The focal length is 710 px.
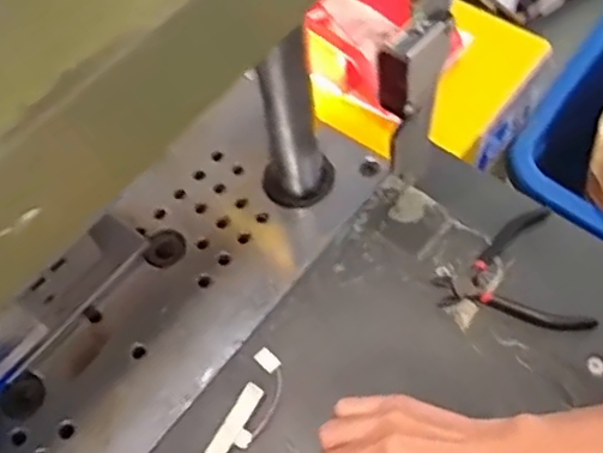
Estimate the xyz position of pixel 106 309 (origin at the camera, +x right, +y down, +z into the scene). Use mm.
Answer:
(-157, 67, 581)

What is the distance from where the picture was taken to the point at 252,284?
1.901 ft

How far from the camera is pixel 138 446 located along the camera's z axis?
52.5 centimetres

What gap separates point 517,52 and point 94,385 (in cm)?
55.4

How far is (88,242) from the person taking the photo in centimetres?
56.4

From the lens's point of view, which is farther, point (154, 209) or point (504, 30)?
point (504, 30)

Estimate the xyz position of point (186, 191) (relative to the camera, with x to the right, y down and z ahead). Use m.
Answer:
(-0.101, -0.031, 0.630)

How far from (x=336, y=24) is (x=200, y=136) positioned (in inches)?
8.75

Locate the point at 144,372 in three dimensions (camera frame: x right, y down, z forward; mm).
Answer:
(-120, 111, 553)

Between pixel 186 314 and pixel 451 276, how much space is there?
214 millimetres

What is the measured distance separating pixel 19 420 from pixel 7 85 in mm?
298

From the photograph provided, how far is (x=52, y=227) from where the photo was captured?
53.1 centimetres

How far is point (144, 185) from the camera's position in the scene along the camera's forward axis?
63.3 centimetres

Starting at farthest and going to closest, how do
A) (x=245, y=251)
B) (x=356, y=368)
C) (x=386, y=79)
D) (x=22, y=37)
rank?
(x=245, y=251) > (x=356, y=368) > (x=386, y=79) > (x=22, y=37)

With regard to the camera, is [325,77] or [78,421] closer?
[78,421]

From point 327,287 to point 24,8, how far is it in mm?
312

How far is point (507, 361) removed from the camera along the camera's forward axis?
53.4 centimetres

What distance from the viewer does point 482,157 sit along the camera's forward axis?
764 mm

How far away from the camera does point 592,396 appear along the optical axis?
1.708ft

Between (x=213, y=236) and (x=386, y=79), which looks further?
(x=213, y=236)

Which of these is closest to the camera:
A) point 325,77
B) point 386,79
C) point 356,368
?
point 386,79

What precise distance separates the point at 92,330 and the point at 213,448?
144 mm

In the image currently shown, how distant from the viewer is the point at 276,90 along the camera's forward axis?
19.83 inches
